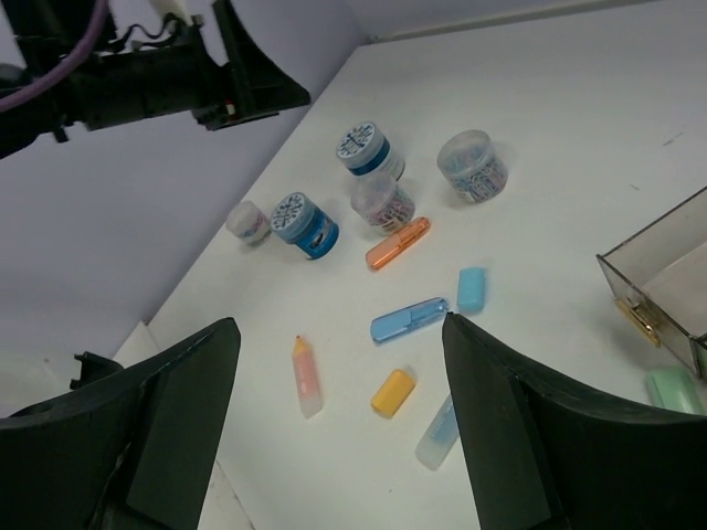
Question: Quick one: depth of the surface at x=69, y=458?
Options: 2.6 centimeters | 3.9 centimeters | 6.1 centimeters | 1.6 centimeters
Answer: 6.1 centimeters

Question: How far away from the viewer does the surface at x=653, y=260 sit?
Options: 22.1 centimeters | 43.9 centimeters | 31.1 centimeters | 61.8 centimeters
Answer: 31.1 centimeters

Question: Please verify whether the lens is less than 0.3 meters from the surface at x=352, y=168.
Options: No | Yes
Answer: No

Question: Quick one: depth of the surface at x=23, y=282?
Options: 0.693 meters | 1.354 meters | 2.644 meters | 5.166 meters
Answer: 0.693 meters

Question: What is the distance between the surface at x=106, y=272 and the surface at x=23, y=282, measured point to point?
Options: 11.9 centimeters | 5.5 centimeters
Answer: 11.9 centimeters

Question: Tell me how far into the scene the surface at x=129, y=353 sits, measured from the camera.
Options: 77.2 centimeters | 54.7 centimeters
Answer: 77.2 centimeters

